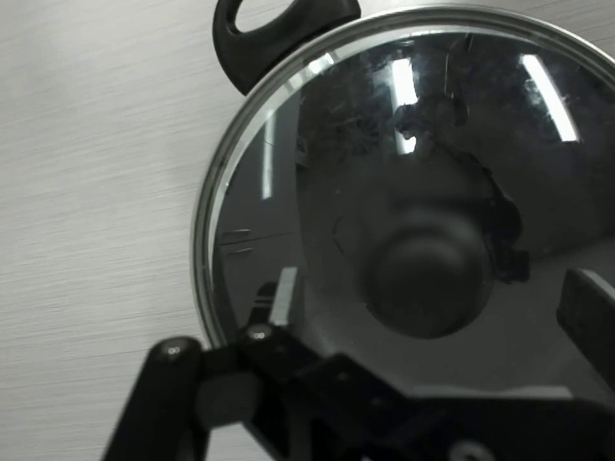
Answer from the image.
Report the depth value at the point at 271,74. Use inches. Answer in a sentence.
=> The point at 271,74 appears at a camera distance of 9.3 in.
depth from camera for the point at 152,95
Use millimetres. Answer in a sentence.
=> The depth of the point at 152,95 is 397 mm.
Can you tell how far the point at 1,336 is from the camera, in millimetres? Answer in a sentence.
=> The point at 1,336 has a depth from the camera of 455 mm.
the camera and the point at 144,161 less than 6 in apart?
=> No
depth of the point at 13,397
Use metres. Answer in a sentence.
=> The camera is separated from the point at 13,397 by 0.453 m.
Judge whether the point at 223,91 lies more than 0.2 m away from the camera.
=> Yes
